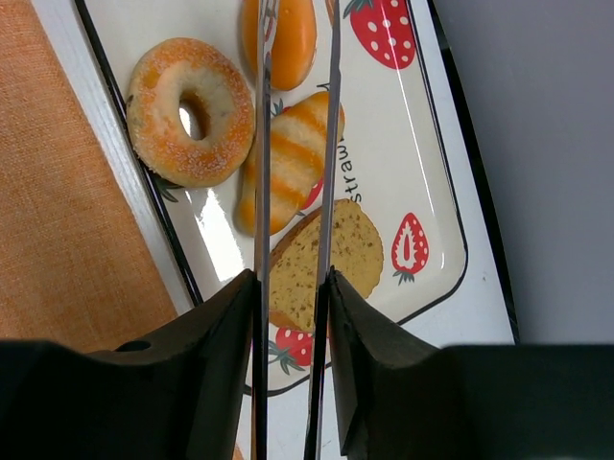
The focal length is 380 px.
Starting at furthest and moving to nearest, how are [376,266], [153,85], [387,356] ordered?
1. [376,266]
2. [153,85]
3. [387,356]

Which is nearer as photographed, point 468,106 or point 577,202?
point 577,202

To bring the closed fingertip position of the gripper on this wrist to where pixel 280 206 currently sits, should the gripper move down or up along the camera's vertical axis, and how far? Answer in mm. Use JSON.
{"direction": "up", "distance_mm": 38}

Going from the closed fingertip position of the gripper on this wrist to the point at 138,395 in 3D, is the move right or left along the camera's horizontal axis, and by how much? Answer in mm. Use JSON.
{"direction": "left", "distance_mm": 17}

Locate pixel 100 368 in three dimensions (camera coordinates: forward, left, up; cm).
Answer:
(4.3, 2.4, -1.5)

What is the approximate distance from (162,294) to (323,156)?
6.10 inches

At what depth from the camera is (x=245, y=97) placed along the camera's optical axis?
10.13 inches

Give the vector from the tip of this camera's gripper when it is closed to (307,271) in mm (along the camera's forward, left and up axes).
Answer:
(149, -6, -12)

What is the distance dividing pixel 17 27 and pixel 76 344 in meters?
0.20

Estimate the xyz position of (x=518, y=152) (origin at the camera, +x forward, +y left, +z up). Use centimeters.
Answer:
(37.6, -21.3, 8.4)

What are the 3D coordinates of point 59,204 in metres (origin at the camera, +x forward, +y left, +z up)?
(0.235, 0.156, 0.020)

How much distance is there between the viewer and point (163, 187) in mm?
264

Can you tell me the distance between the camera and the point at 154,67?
0.748 feet

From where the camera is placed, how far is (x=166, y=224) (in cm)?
26.1

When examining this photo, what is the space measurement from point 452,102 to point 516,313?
0.872 ft

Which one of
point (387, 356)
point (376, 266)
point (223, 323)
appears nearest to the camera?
point (387, 356)

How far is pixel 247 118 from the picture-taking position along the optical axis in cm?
25.9

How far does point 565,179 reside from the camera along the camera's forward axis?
346 mm

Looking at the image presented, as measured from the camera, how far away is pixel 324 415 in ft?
1.13

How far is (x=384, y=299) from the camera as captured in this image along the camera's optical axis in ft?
1.18

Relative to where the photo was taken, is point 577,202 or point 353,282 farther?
point 577,202

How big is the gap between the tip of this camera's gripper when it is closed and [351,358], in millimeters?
73

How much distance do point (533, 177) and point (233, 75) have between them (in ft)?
1.00

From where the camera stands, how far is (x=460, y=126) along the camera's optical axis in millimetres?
402

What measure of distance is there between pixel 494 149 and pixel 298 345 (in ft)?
0.94

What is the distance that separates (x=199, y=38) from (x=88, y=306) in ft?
0.67

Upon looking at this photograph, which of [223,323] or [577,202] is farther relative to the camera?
[577,202]
